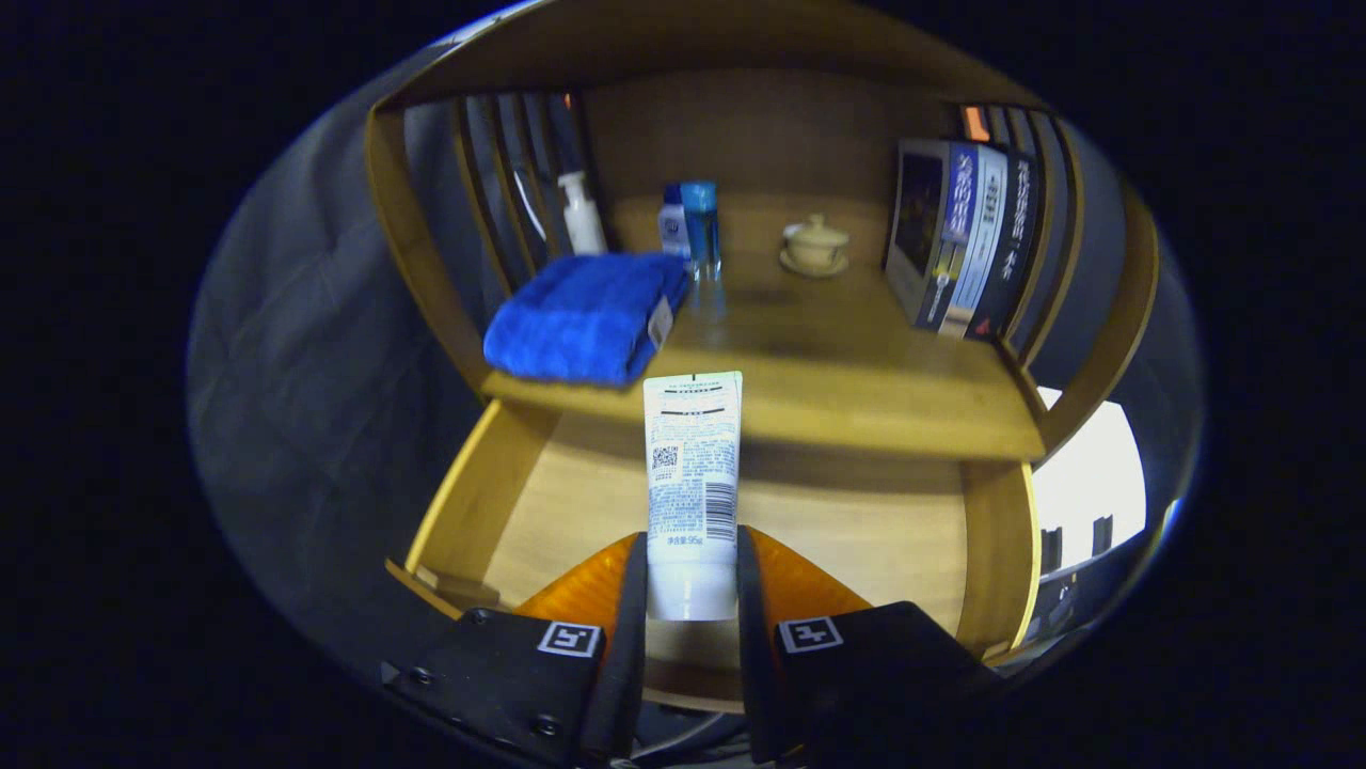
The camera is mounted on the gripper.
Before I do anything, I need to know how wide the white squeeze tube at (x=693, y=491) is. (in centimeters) approximately 3.5 cm
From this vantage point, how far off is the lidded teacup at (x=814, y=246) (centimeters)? approximately 36.0 cm
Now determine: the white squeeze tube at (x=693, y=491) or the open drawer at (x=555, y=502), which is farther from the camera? the open drawer
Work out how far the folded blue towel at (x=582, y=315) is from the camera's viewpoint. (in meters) approximately 0.284 m
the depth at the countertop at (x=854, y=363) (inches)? approximately 11.2 in
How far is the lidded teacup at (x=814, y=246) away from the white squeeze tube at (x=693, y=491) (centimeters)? approximately 36.8 cm
